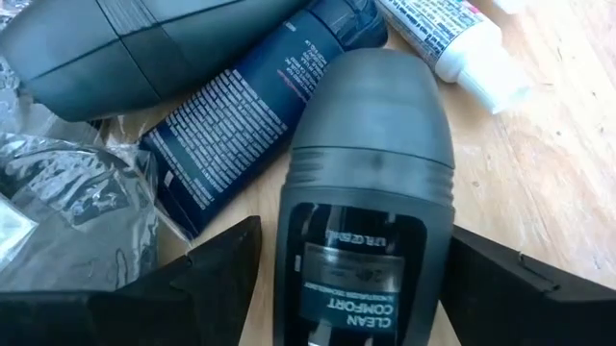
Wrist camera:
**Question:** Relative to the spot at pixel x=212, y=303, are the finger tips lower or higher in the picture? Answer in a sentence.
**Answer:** In the picture, the finger tips appear higher than the spot at pixel x=212, y=303.

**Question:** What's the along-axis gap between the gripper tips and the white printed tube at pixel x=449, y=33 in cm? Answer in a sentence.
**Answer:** Counting only the direction the gripper points, the white printed tube at pixel x=449, y=33 is ahead of the jaw tips by 2.0 centimeters.

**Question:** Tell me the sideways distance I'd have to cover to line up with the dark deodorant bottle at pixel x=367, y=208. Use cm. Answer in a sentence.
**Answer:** Taken left-right from the claw, the dark deodorant bottle at pixel x=367, y=208 is located 0.3 centimeters right.

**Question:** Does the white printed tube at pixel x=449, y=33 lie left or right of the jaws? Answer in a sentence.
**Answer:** The white printed tube at pixel x=449, y=33 is positioned to the gripper's right.

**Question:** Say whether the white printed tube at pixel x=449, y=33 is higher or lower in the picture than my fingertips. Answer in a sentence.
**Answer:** In the picture, the white printed tube at pixel x=449, y=33 appears higher than the fingertips.

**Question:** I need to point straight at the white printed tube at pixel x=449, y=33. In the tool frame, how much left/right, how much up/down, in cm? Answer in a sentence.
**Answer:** The alignment correction needed for the white printed tube at pixel x=449, y=33 in gripper coordinates is 3.7 centimeters right and 6.4 centimeters up.

